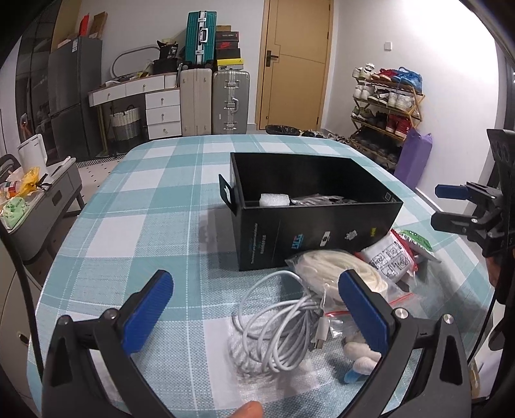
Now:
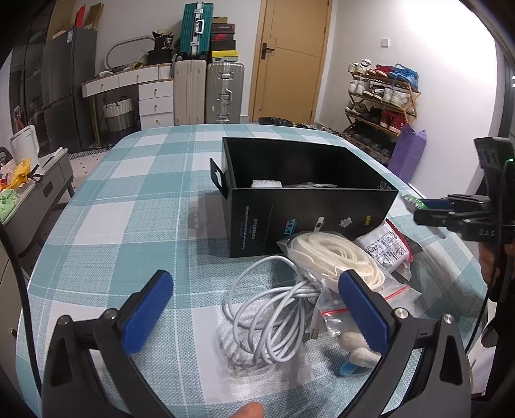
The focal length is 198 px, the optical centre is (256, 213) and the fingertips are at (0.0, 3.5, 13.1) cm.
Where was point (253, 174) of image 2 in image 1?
[262, 188]
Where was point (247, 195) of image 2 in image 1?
[255, 213]
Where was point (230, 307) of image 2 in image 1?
[240, 318]
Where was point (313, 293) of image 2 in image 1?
[319, 305]
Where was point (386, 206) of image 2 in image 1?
[391, 218]
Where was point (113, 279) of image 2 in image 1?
[127, 291]
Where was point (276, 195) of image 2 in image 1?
[284, 213]
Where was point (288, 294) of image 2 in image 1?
[294, 307]
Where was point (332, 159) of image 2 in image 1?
[338, 170]
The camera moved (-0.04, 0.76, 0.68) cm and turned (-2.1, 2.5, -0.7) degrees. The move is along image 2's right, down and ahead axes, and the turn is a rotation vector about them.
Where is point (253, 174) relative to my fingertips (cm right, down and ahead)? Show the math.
Match in image 1: (262, 188)
Lens distortion: small
With the camera's turn undone = (262, 188) rotated by (2.1, -2.5, 0.7) degrees = (254, 181)
Disparity in y = 181 − 174 = 7 px, too small to triangulate
Depth ≈ 25.3 cm
Right of the camera = (x − centre x) × depth ÷ focal length = (253 − 256) × 25.3 ÷ 198 = -0.4 cm
Down from the camera = (y − centre y) × depth ÷ focal length = (174 − 213) × 25.3 ÷ 198 = -5.0 cm
Offset = (right, down, depth) − fingertips = (-0.4, -5.0, 25.3) − (0.0, 3.5, 13.1) = (-0.4, -8.5, 12.2) cm
Between the fingers? no
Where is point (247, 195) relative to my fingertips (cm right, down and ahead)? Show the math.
Match in image 1: (255, 213)
Lens distortion: small
With the camera's turn undone = (255, 213) rotated by (2.1, -2.5, 0.7) degrees = (246, 206)
Disparity in y = 206 − 195 = 11 px
Pixels from centre = 206 − 213 = -7 px
Depth = (focal length × move down − pixels from centre × move ahead) ÷ disparity = (198 × 0.76 − (-7) × 0.68) ÷ 11 = (150.48 − (-4.76)) ÷ 11 = 155.24 ÷ 11 = 14.1 cm
Right of the camera = (x − centre x) × depth ÷ focal length = (247 − 256) × 14.1 ÷ 198 = -0.6 cm
Down from the camera = (y − centre y) × depth ÷ focal length = (195 − 213) × 14.1 ÷ 198 = -1.3 cm
Offset = (right, down, depth) − fingertips = (-0.6, -1.3, 14.1) − (0.0, 3.5, 13.1) = (-0.6, -4.8, 1.0) cm
Between the fingers? no
